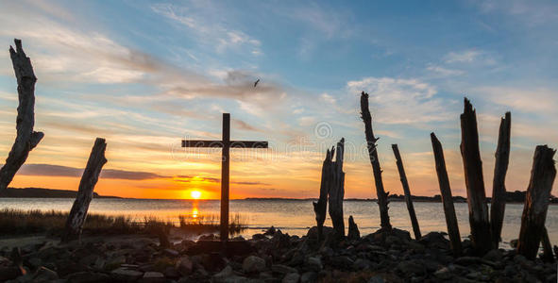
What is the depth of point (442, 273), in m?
8.879
